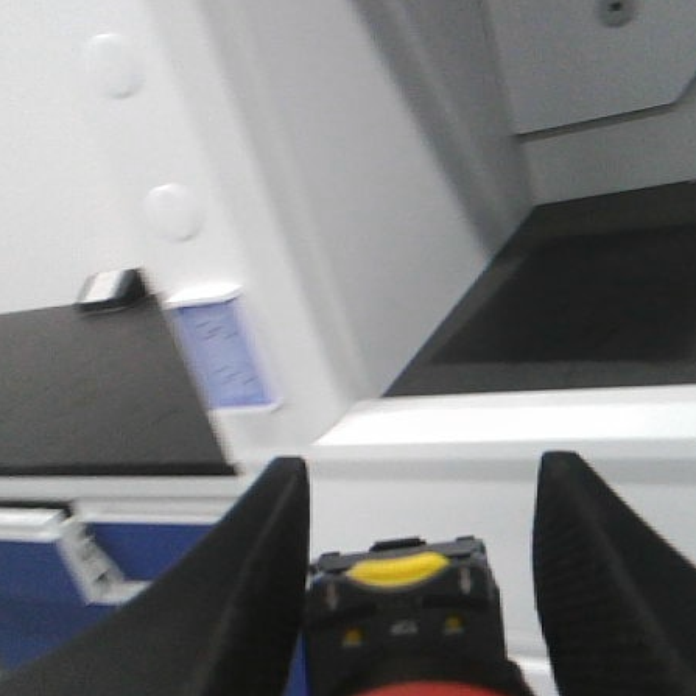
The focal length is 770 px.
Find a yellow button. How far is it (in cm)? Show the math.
Location: (411, 569)
Edges: (351, 578), (447, 564)
Size in pixels = sqrt((447 - 351)^2 + (578 - 564)^2) = 97 px
True size ≈ 1.5 cm
Depth = focal length * true size / size in pixels = 770 * 1.5 / 97 = 11.9 cm
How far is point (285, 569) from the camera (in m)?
0.097
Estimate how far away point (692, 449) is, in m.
0.556
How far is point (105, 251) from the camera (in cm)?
163.7
